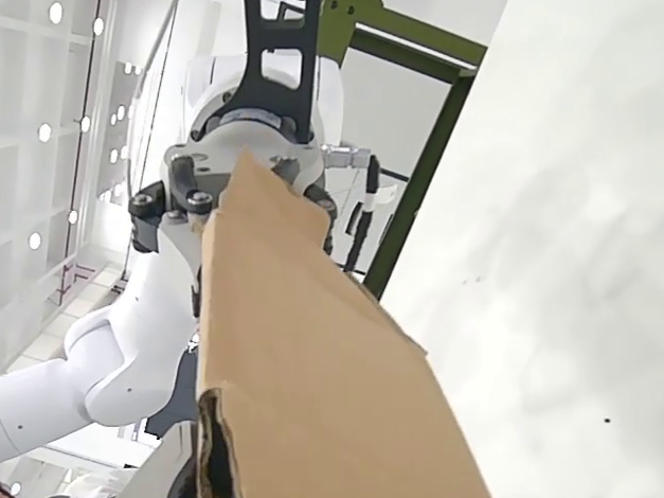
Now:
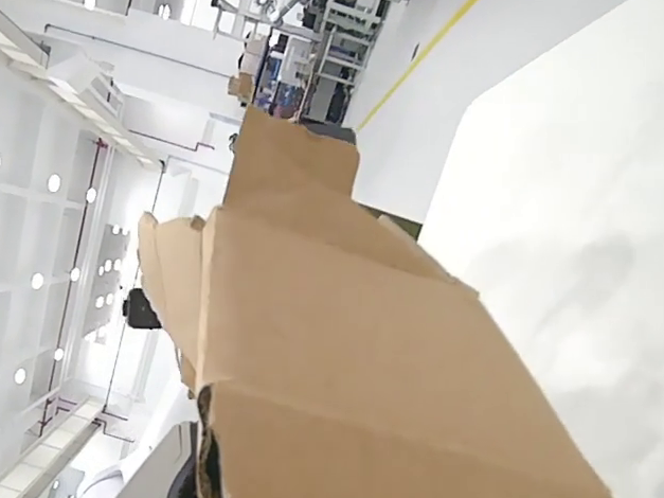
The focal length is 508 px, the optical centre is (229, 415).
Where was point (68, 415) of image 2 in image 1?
[86, 283]
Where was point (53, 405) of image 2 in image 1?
[71, 272]
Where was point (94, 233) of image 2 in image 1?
[104, 74]
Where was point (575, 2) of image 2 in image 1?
out of view
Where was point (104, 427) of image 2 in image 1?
[124, 294]
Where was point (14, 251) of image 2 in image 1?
[17, 99]
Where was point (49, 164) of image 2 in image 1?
out of view
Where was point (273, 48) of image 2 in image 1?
out of view
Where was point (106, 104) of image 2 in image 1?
out of view
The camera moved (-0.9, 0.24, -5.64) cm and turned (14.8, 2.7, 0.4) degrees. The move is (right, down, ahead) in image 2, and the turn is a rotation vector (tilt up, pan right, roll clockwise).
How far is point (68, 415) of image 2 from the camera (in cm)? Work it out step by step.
Same point in image 1: (86, 283)
Lens distortion: small
With the camera's turn undone = (86, 283) rotated by (-14.8, -2.7, -0.4) degrees = (64, 417)
Parallax in x = 64 - 68 = -4 px, too small to triangulate
Depth by eye ~ 680.8 cm
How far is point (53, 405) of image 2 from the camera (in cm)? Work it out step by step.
Same point in image 1: (71, 272)
Lens distortion: small
With the camera's turn undone = (71, 272) rotated by (-14.8, -2.7, -0.4) degrees = (50, 407)
Parallax in x = 50 - 53 = -3 px, too small to triangulate
Depth by eye ~ 684.8 cm
